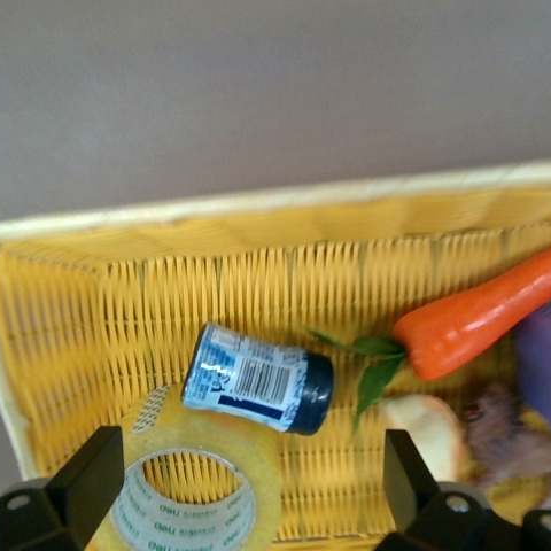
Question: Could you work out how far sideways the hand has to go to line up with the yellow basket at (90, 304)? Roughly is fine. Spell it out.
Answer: Left by one hundred six millimetres

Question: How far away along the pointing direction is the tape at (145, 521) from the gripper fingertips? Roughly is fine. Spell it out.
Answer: One hundred two millimetres

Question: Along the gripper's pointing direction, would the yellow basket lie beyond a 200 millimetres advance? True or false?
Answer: False

